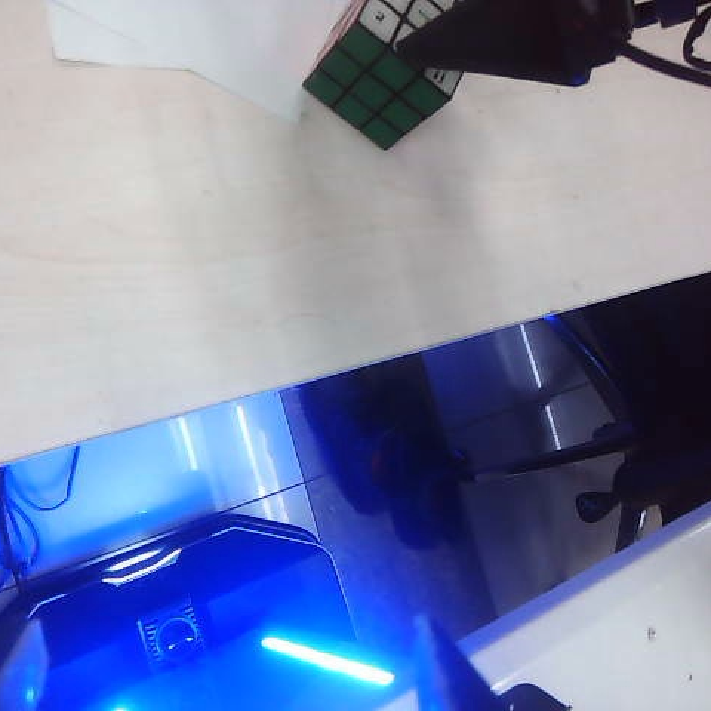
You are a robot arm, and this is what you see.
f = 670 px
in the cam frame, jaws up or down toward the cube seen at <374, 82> up
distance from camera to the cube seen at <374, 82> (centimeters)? 33 cm
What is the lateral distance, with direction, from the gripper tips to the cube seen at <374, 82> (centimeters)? right by 5 cm
